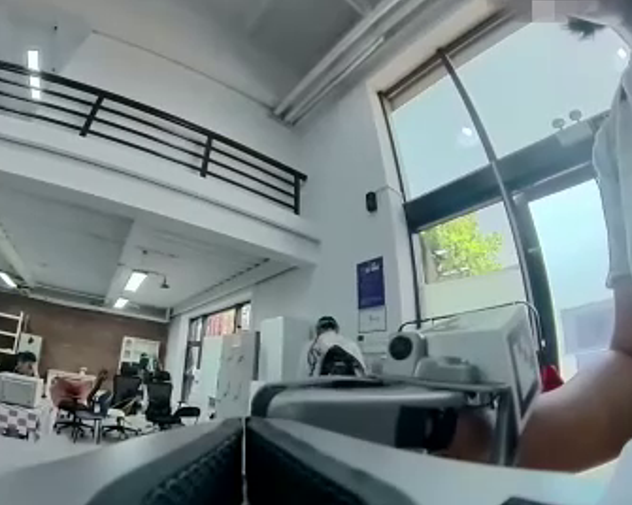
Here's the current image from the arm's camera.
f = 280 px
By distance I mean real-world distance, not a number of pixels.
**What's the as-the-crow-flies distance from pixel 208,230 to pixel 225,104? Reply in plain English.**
The distance from pixel 208,230 to pixel 225,104 is 219 centimetres.

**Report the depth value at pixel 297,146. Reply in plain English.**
Measured from the camera, pixel 297,146 is 440 centimetres away.

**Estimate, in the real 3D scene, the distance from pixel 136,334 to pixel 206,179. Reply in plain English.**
The distance separating pixel 136,334 and pixel 206,179 is roughly 519 centimetres.

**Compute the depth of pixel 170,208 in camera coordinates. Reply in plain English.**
The distance from the camera to pixel 170,208 comes out to 233 centimetres.

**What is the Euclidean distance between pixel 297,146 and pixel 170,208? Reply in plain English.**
Taking depth into account, pixel 297,146 and pixel 170,208 are 263 centimetres apart.

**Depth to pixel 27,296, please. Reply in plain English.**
Judging by eye, pixel 27,296 is 417 centimetres from the camera.

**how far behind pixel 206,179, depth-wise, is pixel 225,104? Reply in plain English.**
The extra depth of pixel 225,104 over pixel 206,179 is 106 centimetres.

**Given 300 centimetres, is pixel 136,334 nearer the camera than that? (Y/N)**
N

